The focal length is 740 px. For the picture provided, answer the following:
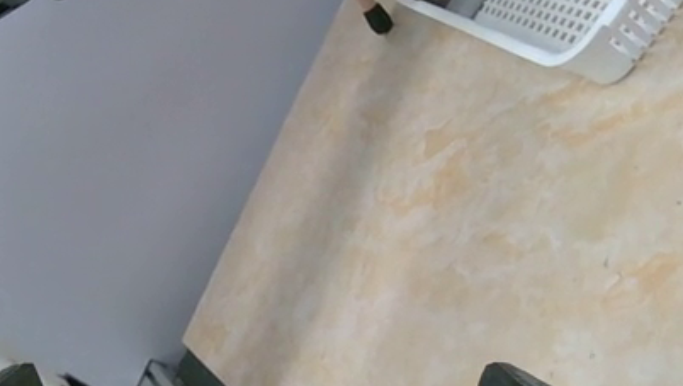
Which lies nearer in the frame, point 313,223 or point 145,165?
point 313,223

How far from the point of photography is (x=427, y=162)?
1.752 feet

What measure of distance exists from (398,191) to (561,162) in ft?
0.510

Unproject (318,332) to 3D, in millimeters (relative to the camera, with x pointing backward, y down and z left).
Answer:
(-549, 106, 18)

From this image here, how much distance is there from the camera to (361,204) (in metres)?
0.586

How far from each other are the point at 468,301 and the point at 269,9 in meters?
0.552

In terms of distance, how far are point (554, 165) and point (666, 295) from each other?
4.66 inches

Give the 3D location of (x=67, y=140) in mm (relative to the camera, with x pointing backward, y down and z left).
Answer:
(-779, -56, 296)

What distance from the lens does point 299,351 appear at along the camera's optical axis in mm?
559

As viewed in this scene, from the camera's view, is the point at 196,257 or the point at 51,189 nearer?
the point at 51,189

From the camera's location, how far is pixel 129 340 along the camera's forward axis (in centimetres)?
82.0

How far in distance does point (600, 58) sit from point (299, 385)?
0.300 m

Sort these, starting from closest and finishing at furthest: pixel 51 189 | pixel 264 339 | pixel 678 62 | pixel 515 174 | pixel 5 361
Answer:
1. pixel 678 62
2. pixel 515 174
3. pixel 5 361
4. pixel 264 339
5. pixel 51 189

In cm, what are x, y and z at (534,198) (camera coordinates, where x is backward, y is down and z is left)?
(-41.8, 0.4, -10.5)

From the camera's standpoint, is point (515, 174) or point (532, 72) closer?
point (515, 174)

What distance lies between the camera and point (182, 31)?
831 mm

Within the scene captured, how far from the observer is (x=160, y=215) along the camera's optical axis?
829 mm

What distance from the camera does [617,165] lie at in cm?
37.9

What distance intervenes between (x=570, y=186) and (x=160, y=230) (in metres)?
0.541

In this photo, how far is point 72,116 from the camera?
0.781 meters

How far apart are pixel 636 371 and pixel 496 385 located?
200 millimetres

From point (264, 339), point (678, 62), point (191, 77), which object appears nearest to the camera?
point (678, 62)

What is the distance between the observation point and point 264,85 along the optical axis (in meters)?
0.877
